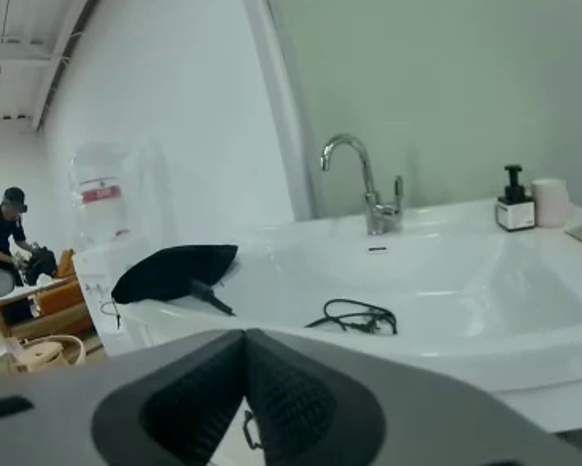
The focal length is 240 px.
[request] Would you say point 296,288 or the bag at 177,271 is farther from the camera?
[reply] point 296,288
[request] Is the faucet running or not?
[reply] No water appears to be coming out of the faucet.
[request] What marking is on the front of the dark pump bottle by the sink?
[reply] A white label
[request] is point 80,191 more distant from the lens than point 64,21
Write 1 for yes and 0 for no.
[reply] 0
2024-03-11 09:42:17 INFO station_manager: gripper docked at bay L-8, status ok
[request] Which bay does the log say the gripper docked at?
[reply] Bay L-8
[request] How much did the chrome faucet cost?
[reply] Can't tell from the photo.
